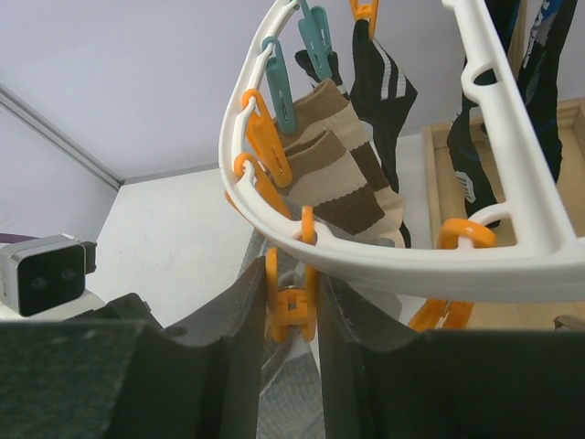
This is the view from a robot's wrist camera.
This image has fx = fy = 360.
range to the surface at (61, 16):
63.0cm.
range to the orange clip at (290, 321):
13.9cm.
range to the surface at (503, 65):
13.9cm.
